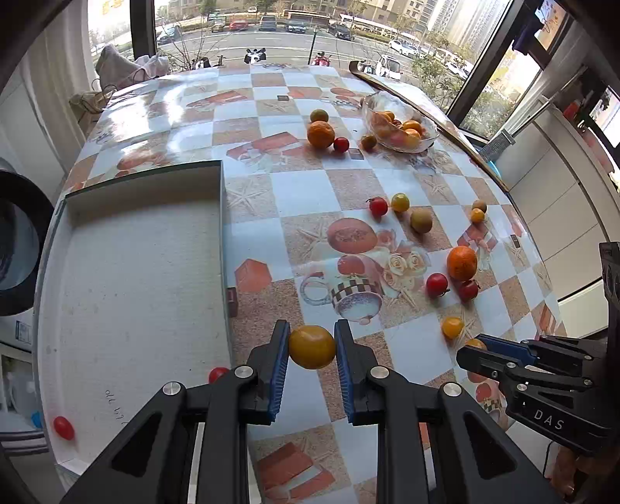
Question: Between point (406,108) and point (205,182), which is nearer the lens?
Answer: point (205,182)

Question: How far back from the lens is point (161,157)?
Answer: approx. 239 mm

Question: What's the 3D distance point (302,354) to point (418,295)?
Answer: approx. 161 mm

